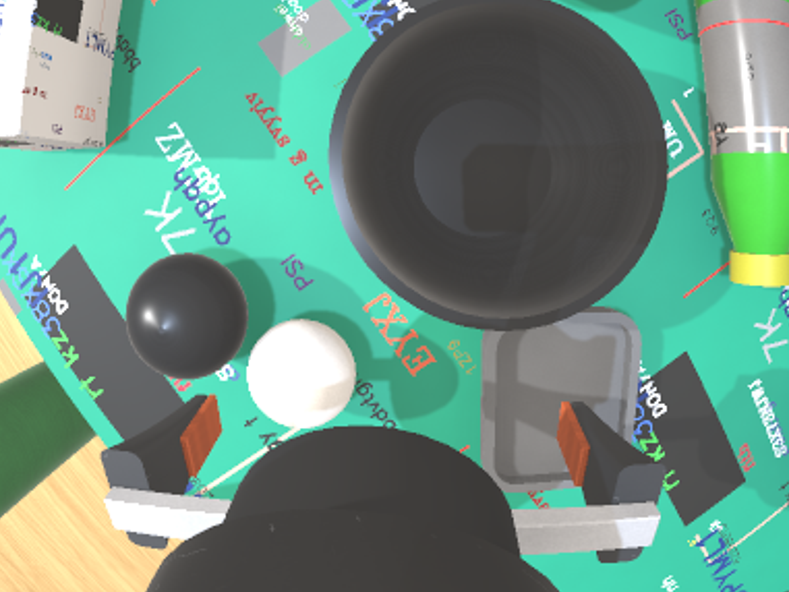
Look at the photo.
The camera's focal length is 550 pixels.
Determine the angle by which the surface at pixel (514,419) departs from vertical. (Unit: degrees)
90
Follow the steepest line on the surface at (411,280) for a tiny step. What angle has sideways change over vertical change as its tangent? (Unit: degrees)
11
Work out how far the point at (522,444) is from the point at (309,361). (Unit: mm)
105
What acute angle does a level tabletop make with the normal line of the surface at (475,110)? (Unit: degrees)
88
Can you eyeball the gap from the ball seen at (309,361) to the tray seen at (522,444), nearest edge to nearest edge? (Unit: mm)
53
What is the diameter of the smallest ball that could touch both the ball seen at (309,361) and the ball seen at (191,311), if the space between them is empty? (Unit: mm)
5
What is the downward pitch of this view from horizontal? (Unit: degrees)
81
